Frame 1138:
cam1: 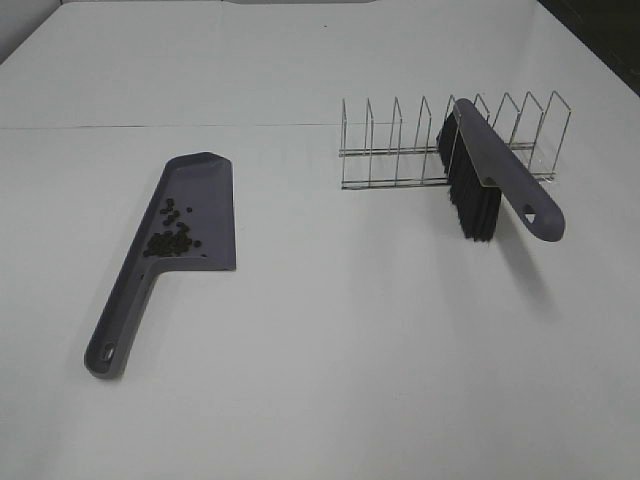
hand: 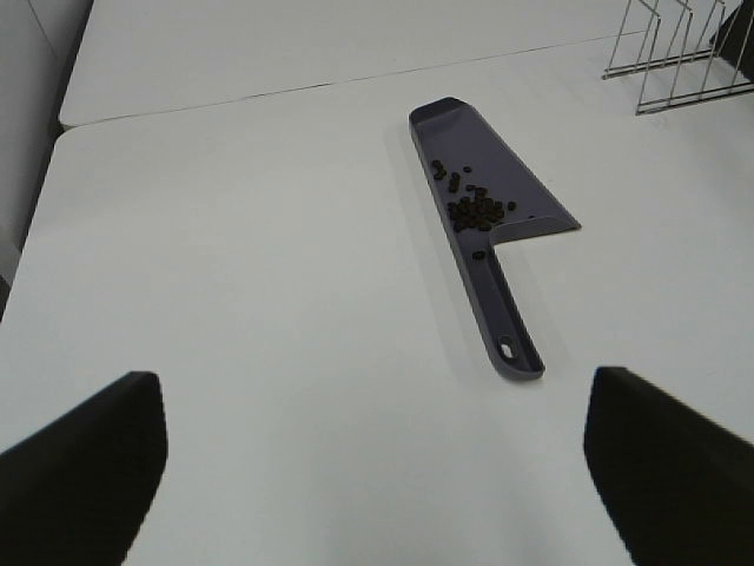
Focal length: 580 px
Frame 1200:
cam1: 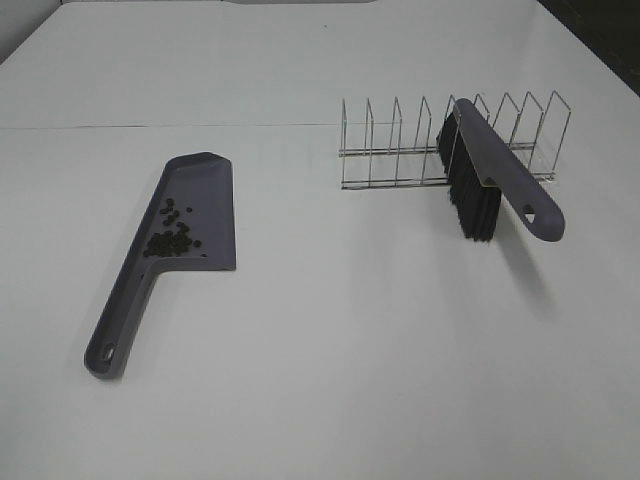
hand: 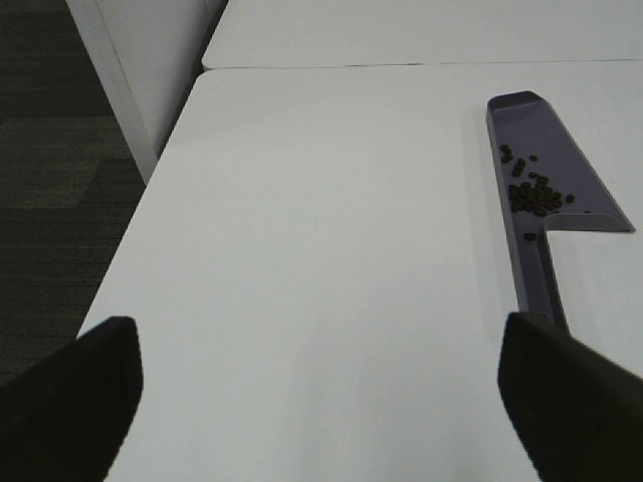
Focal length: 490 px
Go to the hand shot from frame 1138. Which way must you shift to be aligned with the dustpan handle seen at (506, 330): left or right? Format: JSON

{"result": "right"}

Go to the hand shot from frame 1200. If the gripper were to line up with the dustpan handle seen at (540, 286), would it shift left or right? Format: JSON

{"result": "right"}

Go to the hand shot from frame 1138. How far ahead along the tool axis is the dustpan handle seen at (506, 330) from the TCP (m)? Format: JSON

{"result_m": 0.290}

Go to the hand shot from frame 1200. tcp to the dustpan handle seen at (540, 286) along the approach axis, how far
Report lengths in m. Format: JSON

{"result_m": 0.277}

